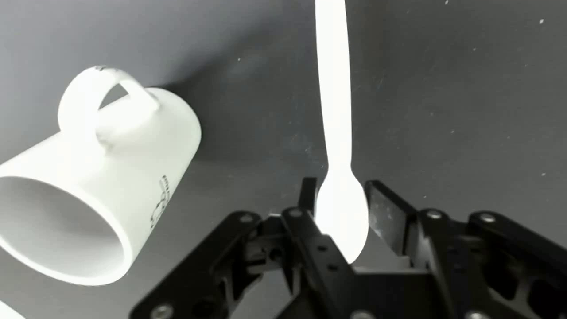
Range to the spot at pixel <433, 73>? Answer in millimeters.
approximately 219 mm
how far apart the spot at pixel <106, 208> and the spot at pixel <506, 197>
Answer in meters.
approximately 0.287 m
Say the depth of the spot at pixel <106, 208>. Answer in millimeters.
approximately 156 mm
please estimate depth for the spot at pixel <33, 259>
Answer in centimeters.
approximately 19.1 cm
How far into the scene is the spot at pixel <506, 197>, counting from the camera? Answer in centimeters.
approximately 26.4 cm
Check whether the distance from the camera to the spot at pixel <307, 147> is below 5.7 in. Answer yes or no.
no
